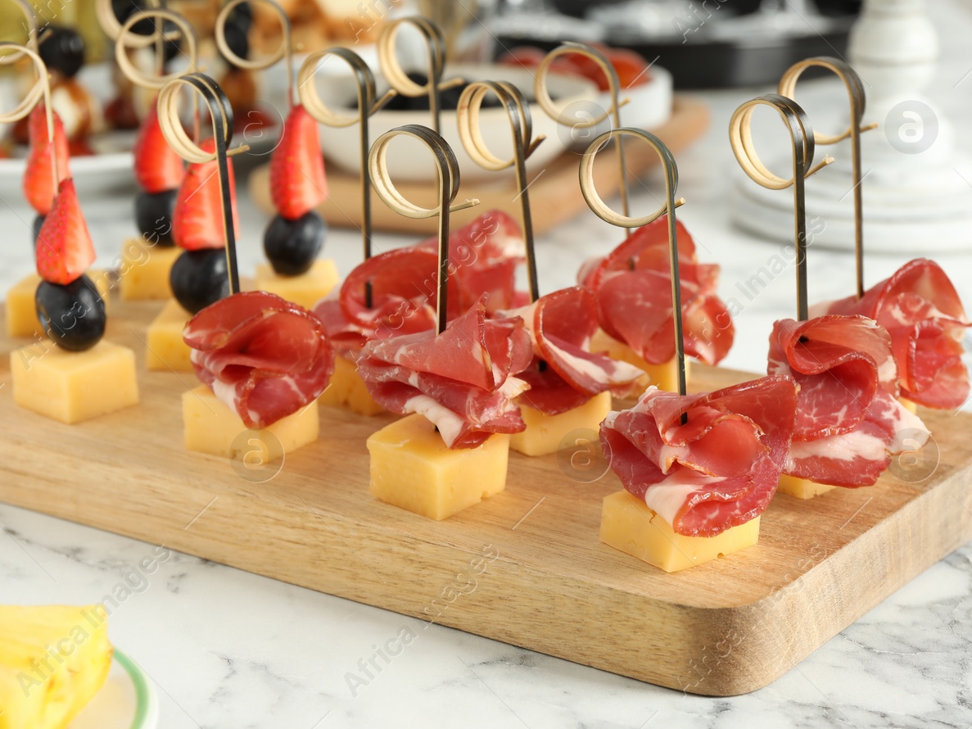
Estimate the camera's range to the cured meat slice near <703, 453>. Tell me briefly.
About 0.570 meters.
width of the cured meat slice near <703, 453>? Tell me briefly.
Roughly 0.046 meters.
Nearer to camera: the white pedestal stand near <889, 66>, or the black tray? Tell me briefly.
The white pedestal stand is in front.
